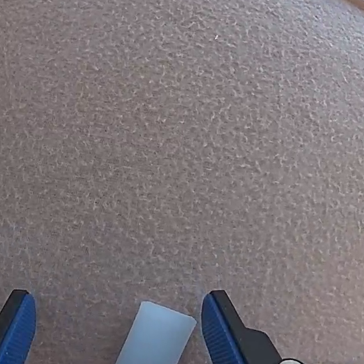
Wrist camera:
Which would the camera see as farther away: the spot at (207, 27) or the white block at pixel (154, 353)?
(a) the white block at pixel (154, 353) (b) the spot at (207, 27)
b
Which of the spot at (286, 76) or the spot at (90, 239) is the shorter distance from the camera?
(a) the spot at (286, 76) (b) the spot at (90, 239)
b
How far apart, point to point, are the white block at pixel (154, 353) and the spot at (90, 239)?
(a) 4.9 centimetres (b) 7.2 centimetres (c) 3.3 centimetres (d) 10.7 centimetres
a
